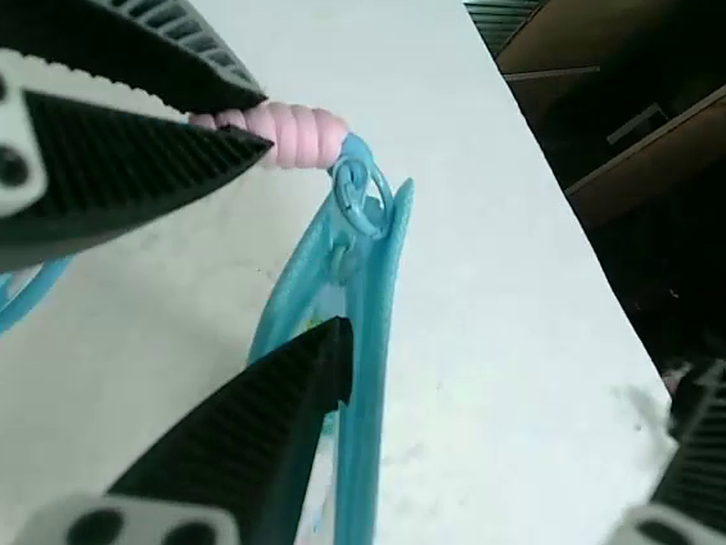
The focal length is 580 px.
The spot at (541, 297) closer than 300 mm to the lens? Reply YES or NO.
NO
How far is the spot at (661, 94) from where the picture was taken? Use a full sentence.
The image puts the spot at (661, 94) at a depth of 1883 mm.
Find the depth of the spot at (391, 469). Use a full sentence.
As far as I can tell, the spot at (391, 469) is 337 mm from the camera.
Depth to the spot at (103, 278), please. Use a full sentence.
Seen from the camera, the spot at (103, 278) lies at a depth of 305 mm.
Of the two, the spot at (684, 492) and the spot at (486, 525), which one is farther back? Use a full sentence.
Between the spot at (684, 492) and the spot at (486, 525), the more distant from the lens is the spot at (486, 525).
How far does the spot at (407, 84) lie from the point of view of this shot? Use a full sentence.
Seen from the camera, the spot at (407, 84) lies at a depth of 468 mm.
